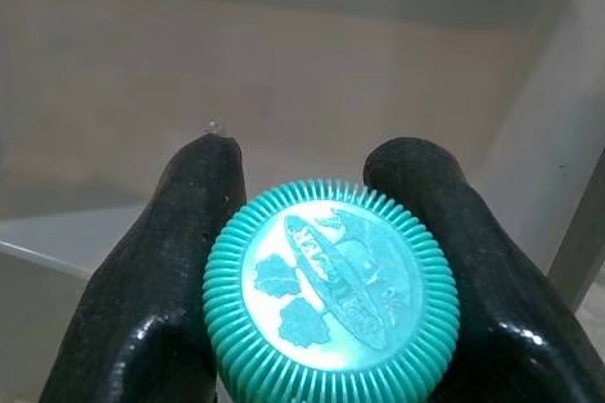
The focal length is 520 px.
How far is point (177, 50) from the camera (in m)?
0.250
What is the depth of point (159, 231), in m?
0.069
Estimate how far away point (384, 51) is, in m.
0.204
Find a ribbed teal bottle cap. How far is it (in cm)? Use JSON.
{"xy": [330, 295], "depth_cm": 6.4}
